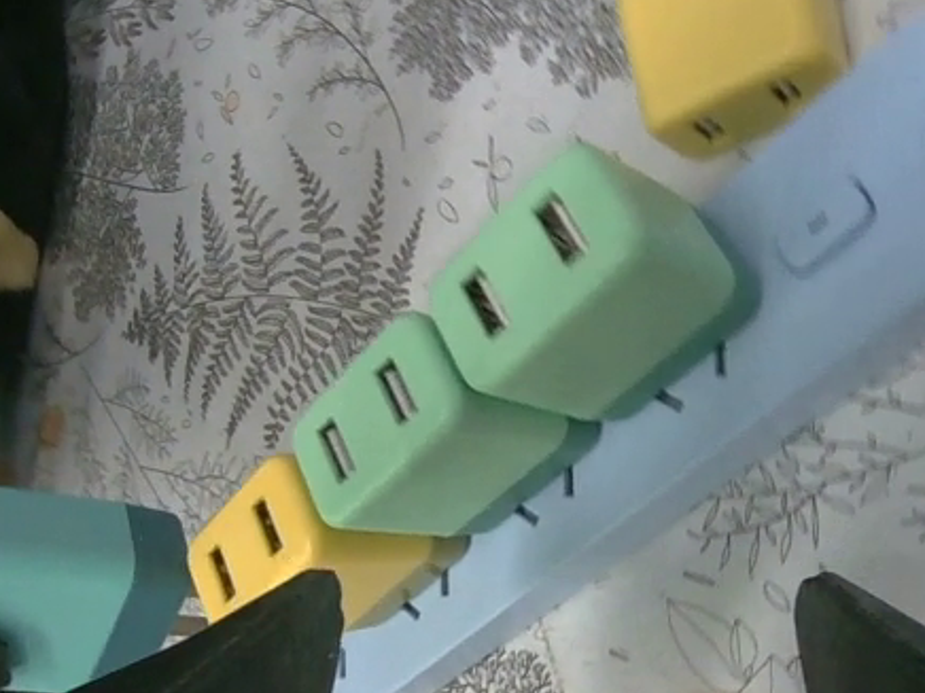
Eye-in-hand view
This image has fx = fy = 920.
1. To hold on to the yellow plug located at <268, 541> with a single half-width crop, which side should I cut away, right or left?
right
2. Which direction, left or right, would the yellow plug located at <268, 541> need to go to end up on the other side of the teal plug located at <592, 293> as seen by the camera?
right
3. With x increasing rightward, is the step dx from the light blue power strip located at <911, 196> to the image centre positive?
no
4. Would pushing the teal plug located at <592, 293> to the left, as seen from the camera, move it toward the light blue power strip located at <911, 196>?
no
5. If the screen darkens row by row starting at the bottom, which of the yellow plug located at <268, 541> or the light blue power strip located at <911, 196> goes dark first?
the yellow plug
